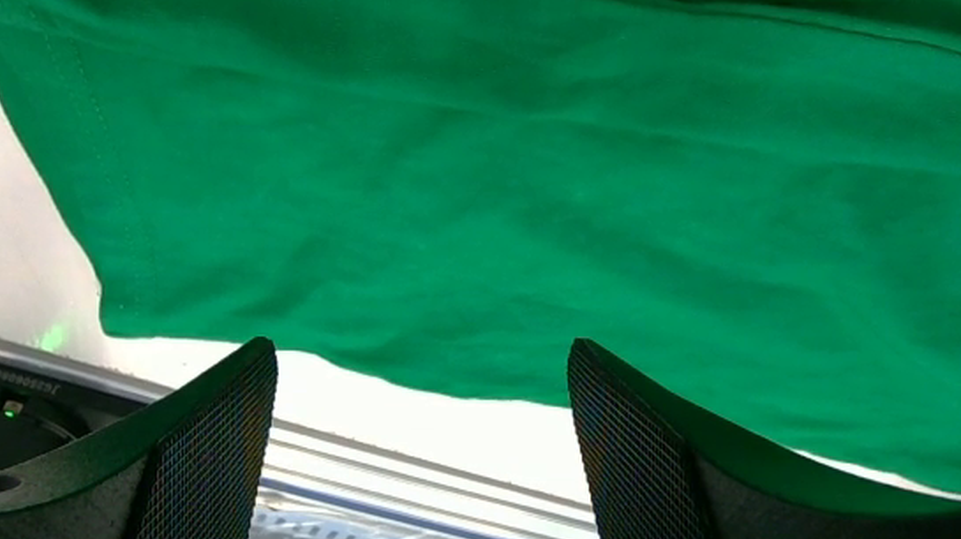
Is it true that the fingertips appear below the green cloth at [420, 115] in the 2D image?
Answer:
Yes
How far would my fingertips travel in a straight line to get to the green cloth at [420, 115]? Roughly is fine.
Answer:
Roughly 0.07 metres
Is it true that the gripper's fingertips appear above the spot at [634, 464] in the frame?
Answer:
Yes
